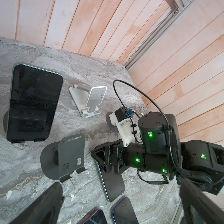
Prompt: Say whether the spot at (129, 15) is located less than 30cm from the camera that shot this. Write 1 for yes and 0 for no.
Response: 0

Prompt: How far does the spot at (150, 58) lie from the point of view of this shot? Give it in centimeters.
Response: 71.5

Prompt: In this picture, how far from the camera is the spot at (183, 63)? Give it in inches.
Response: 24.1

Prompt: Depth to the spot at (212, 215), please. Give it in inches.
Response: 2.2

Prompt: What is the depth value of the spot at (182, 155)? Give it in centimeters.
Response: 24.4

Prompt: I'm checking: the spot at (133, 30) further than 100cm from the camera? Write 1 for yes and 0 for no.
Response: 0

